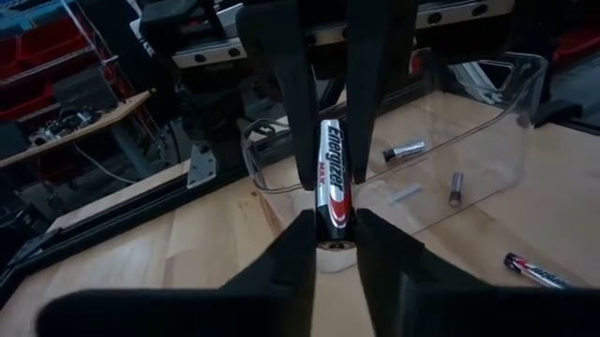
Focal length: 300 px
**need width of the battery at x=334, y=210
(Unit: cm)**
1.2 cm

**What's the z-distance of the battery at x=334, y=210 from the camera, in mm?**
104 mm

